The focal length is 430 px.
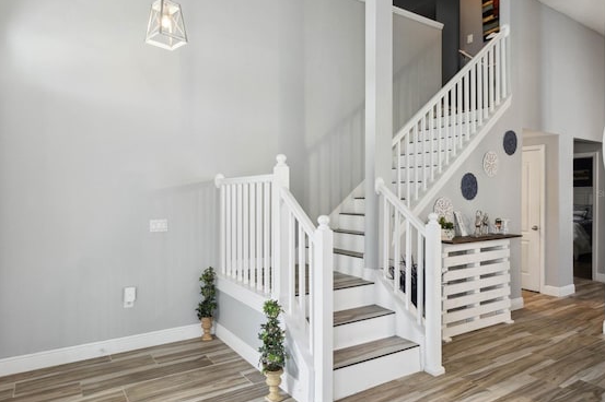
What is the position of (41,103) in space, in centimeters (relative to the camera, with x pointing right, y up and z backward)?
(-205, 77, -327)

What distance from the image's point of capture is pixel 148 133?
12.3 ft

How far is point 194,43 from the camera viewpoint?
4000 millimetres

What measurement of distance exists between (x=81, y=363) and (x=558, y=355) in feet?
13.1

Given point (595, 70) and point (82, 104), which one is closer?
point (82, 104)

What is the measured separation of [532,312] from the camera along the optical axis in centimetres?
512

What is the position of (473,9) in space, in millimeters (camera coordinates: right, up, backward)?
(2550, 2877, -6468)

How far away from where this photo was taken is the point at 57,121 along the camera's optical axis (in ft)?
11.0

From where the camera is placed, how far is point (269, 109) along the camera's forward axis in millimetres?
4497

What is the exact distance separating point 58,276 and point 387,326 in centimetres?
268

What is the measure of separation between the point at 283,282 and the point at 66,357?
191 cm

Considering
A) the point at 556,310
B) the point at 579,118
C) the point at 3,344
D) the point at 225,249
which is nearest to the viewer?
the point at 3,344

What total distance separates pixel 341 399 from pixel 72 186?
8.63ft

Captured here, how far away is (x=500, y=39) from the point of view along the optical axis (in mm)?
5156

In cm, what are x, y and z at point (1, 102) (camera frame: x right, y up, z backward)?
(-226, 74, -312)

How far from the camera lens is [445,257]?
13.7ft

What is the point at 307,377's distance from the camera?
9.15ft

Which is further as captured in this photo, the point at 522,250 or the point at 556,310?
the point at 522,250

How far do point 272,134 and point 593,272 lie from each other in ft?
19.0

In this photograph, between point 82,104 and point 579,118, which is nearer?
point 82,104

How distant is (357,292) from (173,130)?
219 cm

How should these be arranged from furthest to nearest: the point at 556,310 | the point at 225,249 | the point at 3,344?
the point at 556,310, the point at 225,249, the point at 3,344

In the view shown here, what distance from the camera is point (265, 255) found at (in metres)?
3.38
